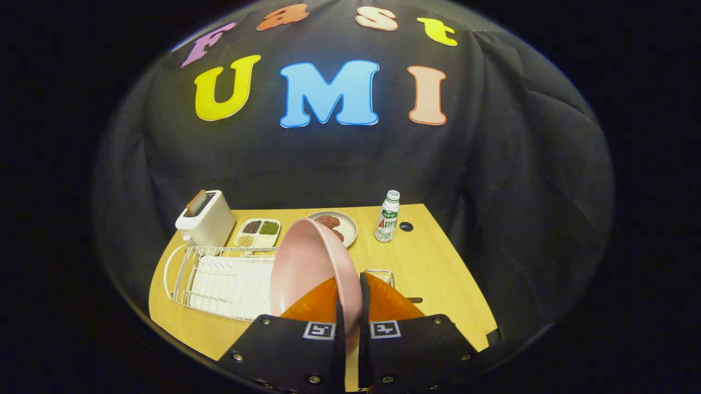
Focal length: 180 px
[request] Range to the white toaster at (205, 221)?
[reply] About 40.2 centimetres
[request] Range to the small white bottle at (387, 216)?
[reply] About 50.4 centimetres
[request] Range to the small divided tray at (258, 233)?
[reply] About 55.1 centimetres
[request] Range to the spot at (342, 141)?
[reply] About 60.2 centimetres
